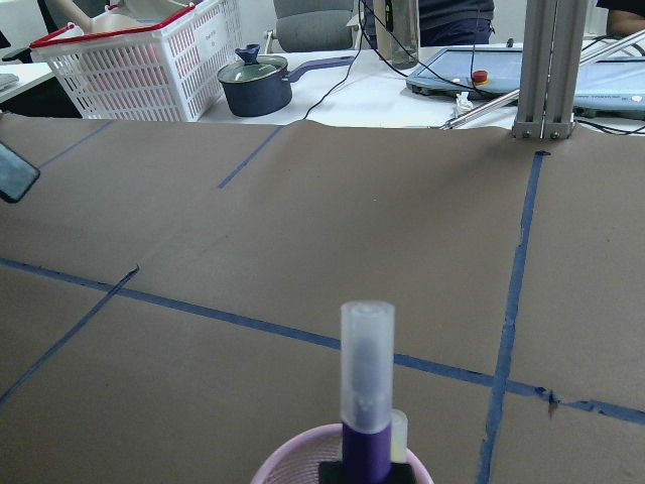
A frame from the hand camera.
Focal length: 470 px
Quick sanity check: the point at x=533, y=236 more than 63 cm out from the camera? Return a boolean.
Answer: false
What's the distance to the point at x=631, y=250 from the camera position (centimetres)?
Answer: 42.8 cm
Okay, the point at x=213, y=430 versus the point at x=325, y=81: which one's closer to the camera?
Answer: the point at x=213, y=430
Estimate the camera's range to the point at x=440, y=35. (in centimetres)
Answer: 135.7 cm
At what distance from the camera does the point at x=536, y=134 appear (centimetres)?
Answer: 59.3 cm
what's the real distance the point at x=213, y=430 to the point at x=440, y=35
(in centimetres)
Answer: 131.5 cm
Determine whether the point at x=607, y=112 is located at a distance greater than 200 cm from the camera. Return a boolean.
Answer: false
